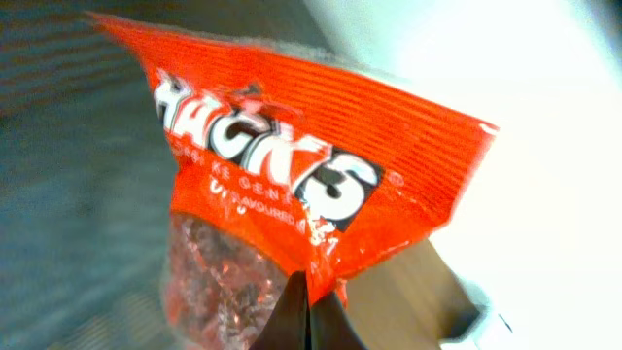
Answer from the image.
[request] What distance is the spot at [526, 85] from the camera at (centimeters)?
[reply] 45.0 centimeters
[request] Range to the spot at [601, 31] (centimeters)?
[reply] 37.3 centimeters
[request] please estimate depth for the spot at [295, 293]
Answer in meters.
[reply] 0.078 meters
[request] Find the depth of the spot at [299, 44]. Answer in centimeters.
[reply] 61.0 centimeters
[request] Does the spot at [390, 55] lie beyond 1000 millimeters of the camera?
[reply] no
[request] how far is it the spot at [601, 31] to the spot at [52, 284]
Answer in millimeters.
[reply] 685 millimeters
